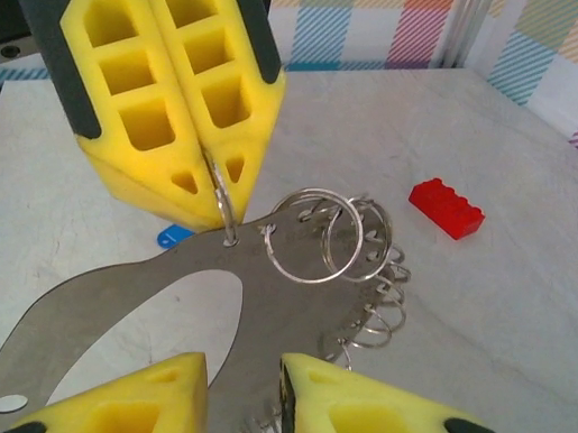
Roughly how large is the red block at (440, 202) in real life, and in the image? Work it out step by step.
Actual size ≈ 6.8 cm
Edges: (418, 184), (475, 231)
Size in pixels = √((475 − 418)² + (231 − 184)²) = 74 px
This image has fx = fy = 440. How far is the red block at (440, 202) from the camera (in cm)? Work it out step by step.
Distance from the camera = focal length × actual size / size in pixels = 440 × 6.8 / 74 = 40.4 cm
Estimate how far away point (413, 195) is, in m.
0.44
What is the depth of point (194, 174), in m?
0.10
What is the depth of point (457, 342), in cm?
33.0
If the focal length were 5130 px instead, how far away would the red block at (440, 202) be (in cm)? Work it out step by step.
Distance from the camera = focal length × actual size / size in pixels = 5130 × 6.8 / 74 = 471.4 cm
